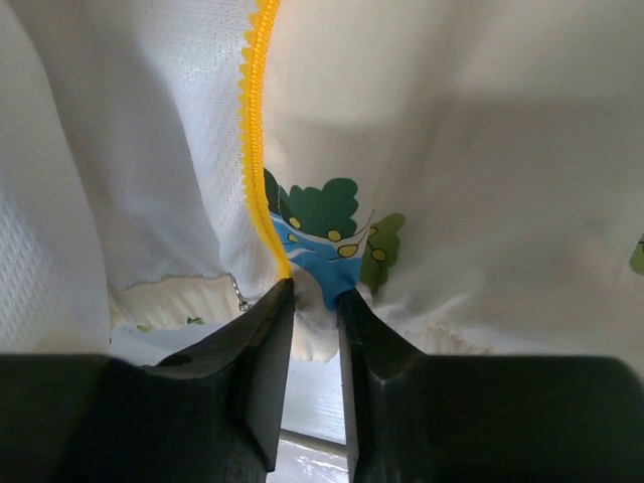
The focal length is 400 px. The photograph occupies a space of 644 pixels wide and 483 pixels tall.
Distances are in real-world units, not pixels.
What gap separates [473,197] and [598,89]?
3.9 centimetres

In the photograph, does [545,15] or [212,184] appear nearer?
[545,15]

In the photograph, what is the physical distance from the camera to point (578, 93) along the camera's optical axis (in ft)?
0.296

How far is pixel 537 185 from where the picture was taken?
0.108 m

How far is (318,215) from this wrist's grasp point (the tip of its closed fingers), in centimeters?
3.9

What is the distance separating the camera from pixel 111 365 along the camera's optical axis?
4.0cm

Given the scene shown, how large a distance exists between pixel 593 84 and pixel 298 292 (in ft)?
0.339

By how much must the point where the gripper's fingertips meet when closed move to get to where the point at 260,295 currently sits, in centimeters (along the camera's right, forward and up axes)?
(-2.1, 0.1, -0.2)

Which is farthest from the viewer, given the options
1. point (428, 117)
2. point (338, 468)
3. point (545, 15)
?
point (338, 468)

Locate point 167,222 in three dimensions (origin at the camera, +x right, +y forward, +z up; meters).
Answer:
(-0.067, 0.160, 0.006)

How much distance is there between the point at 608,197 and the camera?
0.106 metres

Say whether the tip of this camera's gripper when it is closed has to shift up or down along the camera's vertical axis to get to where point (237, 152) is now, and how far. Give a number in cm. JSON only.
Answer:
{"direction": "up", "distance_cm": 4.5}

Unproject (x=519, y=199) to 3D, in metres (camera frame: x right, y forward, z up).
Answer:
(0.054, 0.112, 0.011)

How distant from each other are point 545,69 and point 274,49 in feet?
0.207

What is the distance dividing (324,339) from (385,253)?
48 millimetres

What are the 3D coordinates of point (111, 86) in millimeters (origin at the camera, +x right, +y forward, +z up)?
(-69, 123, 48)

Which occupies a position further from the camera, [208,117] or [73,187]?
[73,187]

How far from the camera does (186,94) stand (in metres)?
0.112

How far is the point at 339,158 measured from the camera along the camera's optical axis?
110mm

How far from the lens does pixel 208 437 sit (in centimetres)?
6.3

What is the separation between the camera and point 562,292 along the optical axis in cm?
13.1

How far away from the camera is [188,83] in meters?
0.109

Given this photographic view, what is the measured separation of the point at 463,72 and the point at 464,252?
58 millimetres

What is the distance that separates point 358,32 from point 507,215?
67mm

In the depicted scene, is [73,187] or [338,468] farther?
[338,468]

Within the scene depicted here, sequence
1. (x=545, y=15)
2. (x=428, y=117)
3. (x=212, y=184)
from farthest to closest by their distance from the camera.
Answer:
(x=212, y=184)
(x=428, y=117)
(x=545, y=15)

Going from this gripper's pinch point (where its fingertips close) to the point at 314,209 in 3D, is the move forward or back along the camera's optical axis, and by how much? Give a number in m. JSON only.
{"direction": "back", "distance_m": 0.030}
